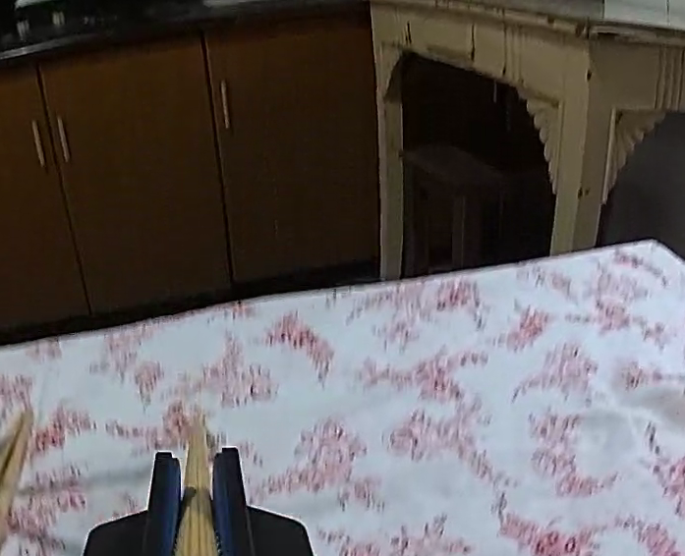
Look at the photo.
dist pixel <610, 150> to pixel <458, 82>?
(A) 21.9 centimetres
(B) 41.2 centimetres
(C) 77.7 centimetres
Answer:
(C) 77.7 centimetres
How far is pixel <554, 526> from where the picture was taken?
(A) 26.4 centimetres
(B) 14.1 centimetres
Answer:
(A) 26.4 centimetres
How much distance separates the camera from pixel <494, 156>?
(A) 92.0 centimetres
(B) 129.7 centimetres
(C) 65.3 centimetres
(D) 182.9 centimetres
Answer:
(B) 129.7 centimetres
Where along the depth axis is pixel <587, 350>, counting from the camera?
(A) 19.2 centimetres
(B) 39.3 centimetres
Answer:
(B) 39.3 centimetres
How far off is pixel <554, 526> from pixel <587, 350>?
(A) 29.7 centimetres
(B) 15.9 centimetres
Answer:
(B) 15.9 centimetres
